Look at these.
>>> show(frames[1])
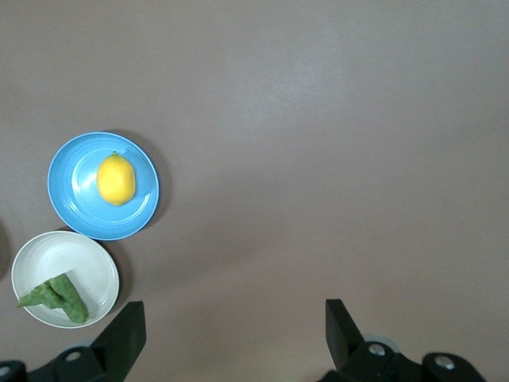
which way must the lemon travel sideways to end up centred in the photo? right
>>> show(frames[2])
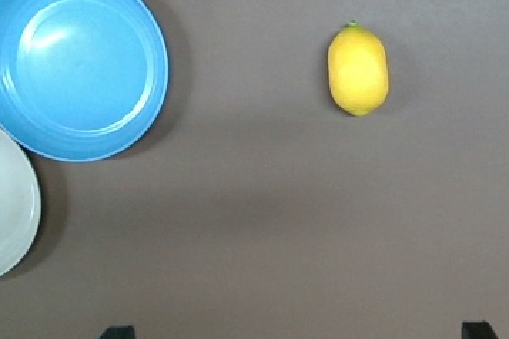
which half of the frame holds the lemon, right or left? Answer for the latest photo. right
